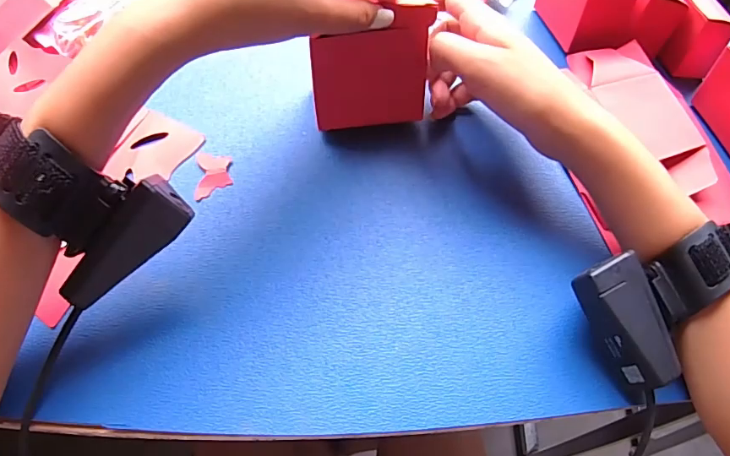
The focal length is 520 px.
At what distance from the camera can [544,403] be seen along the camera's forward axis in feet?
0.794

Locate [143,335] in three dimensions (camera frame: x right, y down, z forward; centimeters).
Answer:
(-11.5, 5.4, 25.0)

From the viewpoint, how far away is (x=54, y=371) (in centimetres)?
23.6

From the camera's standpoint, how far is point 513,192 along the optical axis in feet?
1.014

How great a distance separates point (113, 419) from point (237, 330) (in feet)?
0.265

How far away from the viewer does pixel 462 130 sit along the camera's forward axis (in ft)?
1.085

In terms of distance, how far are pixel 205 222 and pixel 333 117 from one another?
0.323 ft

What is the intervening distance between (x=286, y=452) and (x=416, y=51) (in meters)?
0.462

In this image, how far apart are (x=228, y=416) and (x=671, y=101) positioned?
348 mm

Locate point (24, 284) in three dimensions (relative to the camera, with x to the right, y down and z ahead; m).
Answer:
(-0.149, 0.022, 0.193)

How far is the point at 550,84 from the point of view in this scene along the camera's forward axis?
0.248 m

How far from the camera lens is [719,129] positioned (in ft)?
1.111

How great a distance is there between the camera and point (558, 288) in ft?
0.902

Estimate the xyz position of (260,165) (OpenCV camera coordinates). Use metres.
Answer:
(-0.062, -0.038, 0.309)

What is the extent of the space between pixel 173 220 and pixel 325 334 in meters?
0.094

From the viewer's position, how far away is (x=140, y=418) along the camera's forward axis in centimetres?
22.9

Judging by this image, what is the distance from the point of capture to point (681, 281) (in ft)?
0.749

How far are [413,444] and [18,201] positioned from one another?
47.6 centimetres
